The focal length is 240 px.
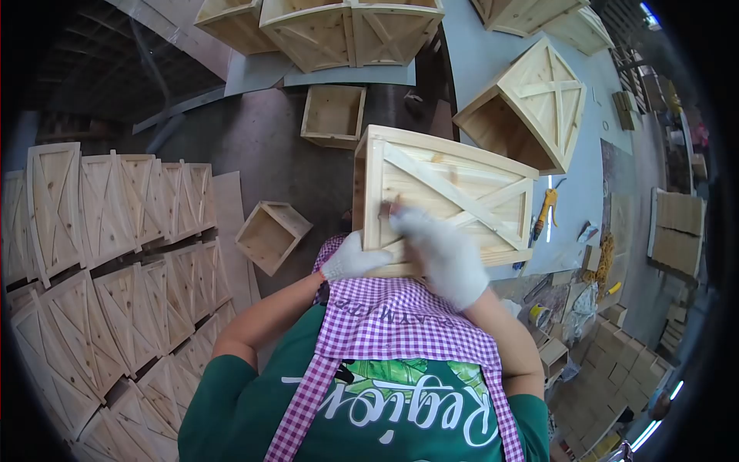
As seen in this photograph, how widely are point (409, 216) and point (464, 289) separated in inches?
5.16

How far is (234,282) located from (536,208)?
1.484 meters

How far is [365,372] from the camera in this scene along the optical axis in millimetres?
189

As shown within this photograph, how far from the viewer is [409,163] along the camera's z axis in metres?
0.342

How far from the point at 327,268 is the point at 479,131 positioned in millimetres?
538

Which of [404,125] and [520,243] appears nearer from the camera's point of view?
[520,243]

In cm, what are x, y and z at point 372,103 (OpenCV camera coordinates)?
(5.5, -75.4, 118.9)

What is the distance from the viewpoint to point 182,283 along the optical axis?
2.722 feet

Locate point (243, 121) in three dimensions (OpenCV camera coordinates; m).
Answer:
(-0.724, -0.695, 1.176)

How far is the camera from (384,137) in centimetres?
33.2

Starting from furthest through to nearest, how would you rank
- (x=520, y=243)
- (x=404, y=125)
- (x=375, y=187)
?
(x=404, y=125)
(x=520, y=243)
(x=375, y=187)

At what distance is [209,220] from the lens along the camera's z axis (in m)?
1.114

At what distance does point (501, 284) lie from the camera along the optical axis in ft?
2.211

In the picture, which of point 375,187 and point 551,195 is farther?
point 551,195

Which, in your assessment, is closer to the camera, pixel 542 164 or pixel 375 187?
pixel 375 187

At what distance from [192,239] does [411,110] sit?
4.440ft

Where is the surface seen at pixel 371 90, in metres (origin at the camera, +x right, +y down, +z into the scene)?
(0.051, -0.837, 1.171)

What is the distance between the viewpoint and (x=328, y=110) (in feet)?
3.248

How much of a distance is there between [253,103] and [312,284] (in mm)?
1337

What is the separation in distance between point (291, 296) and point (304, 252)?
3.524 ft

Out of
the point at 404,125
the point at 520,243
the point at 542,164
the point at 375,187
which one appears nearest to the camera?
the point at 375,187

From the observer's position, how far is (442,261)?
0.932ft

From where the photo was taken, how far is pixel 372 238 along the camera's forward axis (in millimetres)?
357
